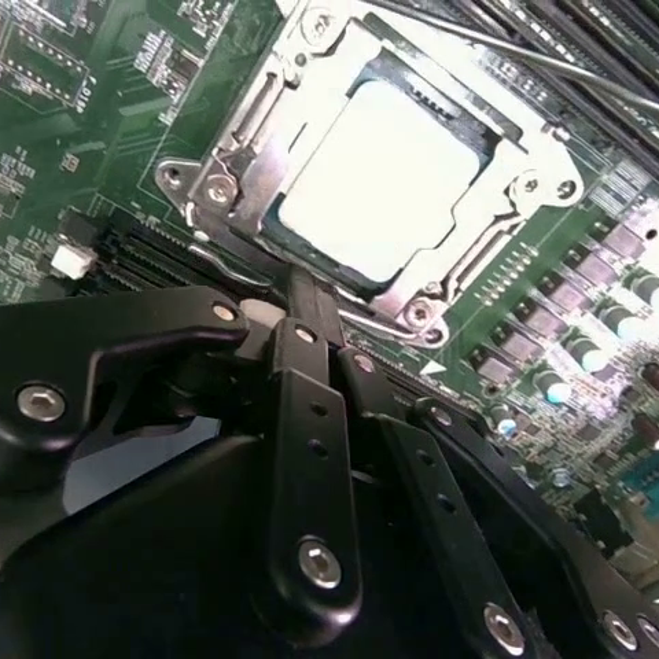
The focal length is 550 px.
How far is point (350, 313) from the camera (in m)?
0.170
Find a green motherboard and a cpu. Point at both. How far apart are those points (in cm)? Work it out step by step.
Green motherboard: pixel (30, 150), depth ≈ 14.8 cm
Cpu: pixel (379, 179), depth ≈ 14.4 cm
Gap in the image plane ≈ 9.5 cm
Depth gap = 14.8 − 14.4 = 0.4 cm
Distance = √(gap in the image plane² + depth gap²) = √(9.5² + 0.4²) = 9.5 cm
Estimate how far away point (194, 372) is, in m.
0.107
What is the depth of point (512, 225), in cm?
15.5
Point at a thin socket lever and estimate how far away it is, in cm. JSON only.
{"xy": [564, 67], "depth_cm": 13.6}
